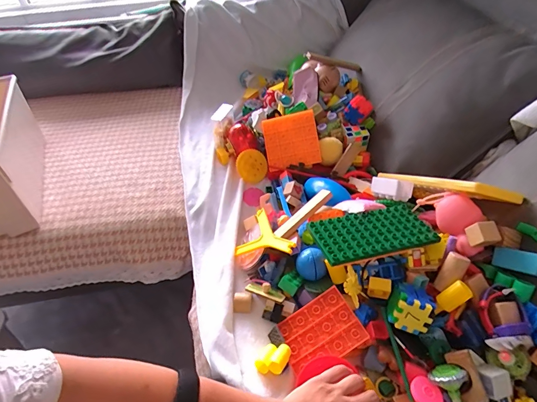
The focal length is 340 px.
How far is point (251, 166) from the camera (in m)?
0.816
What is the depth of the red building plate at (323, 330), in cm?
53.5
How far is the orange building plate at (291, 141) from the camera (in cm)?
81.2
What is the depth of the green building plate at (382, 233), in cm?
55.0
